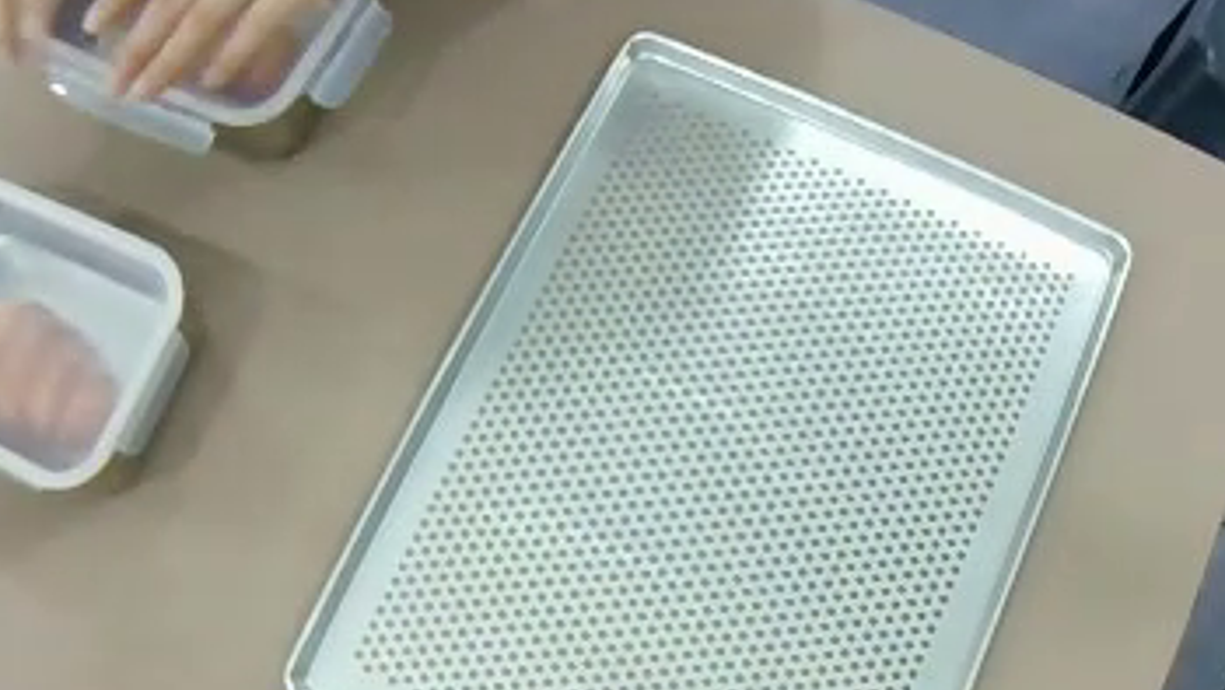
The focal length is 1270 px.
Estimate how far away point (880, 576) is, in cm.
62.4
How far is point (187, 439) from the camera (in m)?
0.624
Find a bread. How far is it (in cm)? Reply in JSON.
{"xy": [29, 383], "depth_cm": 58.9}
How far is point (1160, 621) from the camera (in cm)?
62.8
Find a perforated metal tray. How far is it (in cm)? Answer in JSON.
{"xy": [677, 569], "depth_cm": 62.0}
